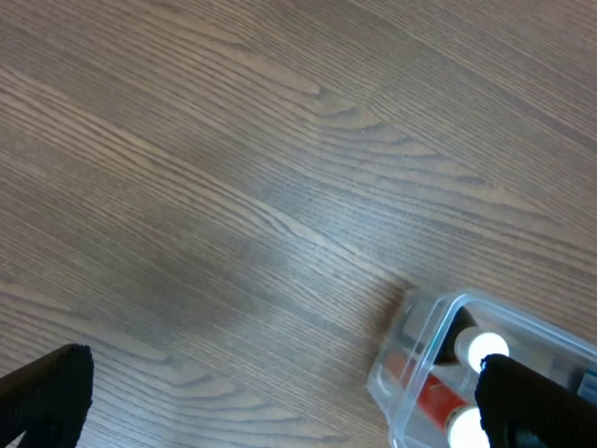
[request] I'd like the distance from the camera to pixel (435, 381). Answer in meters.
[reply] 0.310
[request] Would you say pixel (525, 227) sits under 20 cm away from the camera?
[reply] no
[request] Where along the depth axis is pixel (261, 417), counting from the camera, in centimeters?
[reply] 36.8
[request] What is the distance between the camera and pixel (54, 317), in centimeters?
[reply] 34.2
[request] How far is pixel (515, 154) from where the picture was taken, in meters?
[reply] 0.411
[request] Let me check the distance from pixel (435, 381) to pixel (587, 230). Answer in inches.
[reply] 9.8
